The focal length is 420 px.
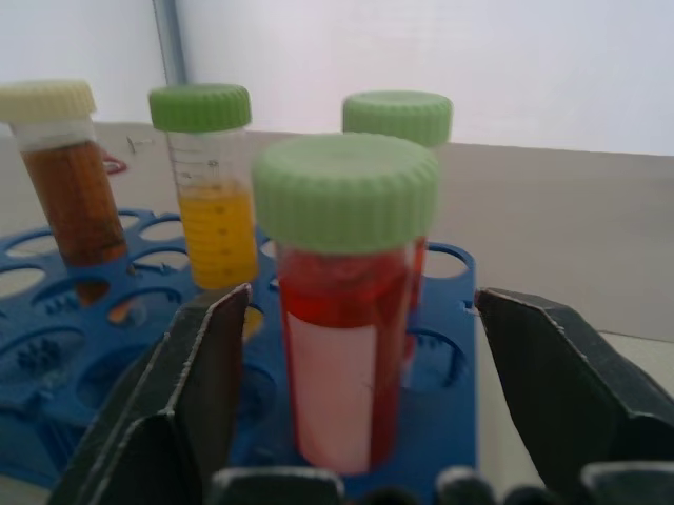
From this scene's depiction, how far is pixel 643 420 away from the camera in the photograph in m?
0.057

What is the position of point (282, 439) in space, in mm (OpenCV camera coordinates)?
(-13, 50, 109)

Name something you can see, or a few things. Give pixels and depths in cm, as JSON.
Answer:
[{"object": "red tube", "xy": [342, 317], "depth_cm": 8.2}, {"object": "blue rack", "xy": [106, 359], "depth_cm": 13.8}]

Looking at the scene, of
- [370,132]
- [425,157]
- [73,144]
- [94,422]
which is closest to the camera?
[94,422]

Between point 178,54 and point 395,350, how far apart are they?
0.891m

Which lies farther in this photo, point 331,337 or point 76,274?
point 76,274

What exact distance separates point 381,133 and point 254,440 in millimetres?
93

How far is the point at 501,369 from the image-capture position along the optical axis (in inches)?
3.58

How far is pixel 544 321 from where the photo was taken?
2.91 inches

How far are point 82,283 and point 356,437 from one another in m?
0.147

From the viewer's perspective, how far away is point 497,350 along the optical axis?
93 millimetres

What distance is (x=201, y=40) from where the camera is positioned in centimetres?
79.5

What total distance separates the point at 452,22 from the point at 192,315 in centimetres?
74.8

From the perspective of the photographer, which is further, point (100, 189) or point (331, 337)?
point (100, 189)

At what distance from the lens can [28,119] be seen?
154mm

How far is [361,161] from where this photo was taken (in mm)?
76

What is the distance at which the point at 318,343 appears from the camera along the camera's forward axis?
8.7cm

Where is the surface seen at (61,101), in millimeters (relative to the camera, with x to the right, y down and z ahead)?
(-105, -59, 160)
